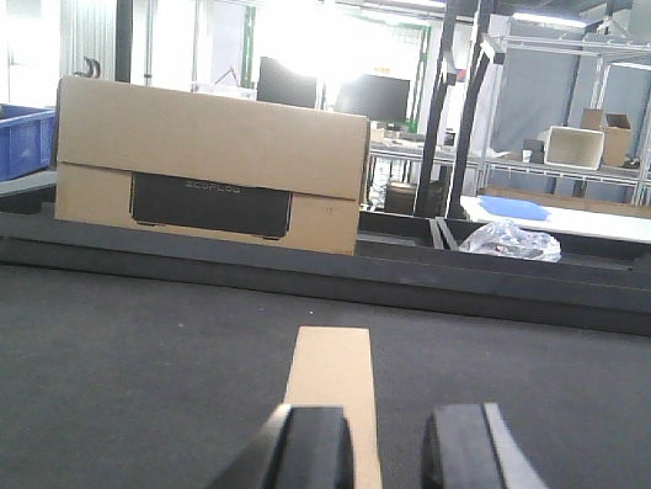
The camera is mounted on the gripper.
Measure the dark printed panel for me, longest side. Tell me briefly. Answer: 25 centimeters.
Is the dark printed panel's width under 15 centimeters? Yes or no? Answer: yes
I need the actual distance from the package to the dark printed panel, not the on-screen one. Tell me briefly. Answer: About 67 centimeters apart.
